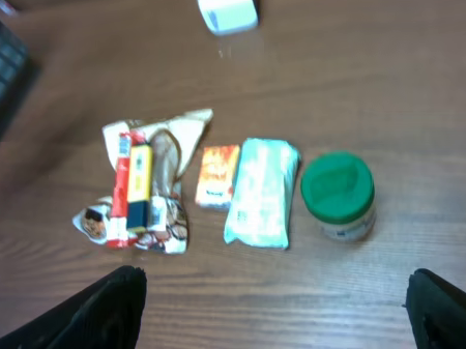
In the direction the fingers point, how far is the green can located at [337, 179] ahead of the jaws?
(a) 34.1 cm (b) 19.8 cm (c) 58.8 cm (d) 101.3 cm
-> (b) 19.8 cm
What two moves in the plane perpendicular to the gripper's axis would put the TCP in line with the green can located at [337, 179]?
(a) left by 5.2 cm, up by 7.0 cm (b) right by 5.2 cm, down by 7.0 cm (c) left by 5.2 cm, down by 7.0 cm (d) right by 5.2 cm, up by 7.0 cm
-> (b) right by 5.2 cm, down by 7.0 cm
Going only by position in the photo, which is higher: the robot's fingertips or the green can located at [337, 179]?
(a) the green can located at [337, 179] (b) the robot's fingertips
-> (a) the green can located at [337, 179]
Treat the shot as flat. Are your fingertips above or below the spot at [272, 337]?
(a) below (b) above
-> (b) above
